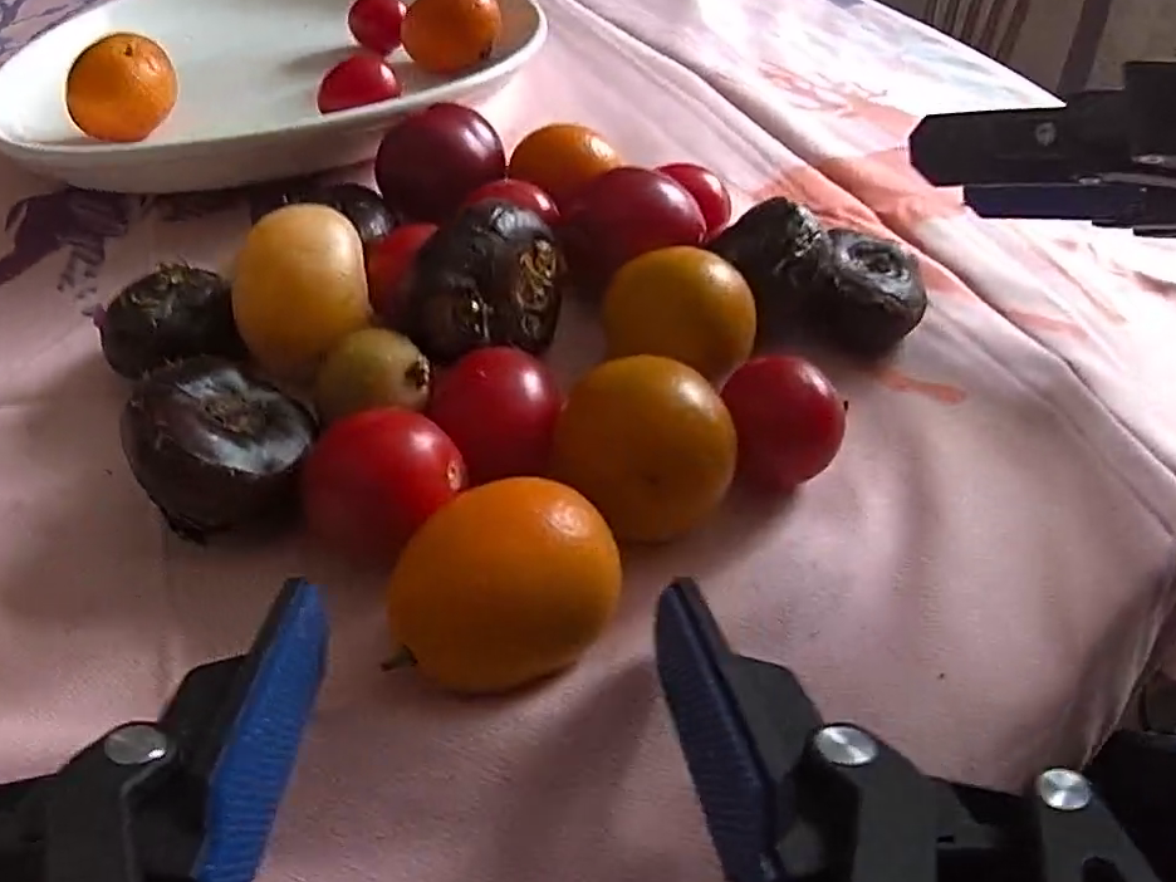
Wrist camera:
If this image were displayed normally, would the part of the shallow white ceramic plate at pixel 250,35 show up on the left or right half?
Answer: left
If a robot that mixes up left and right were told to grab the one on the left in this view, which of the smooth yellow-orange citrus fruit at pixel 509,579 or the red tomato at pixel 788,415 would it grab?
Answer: the red tomato
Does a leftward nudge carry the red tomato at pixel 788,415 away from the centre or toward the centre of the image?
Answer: toward the centre
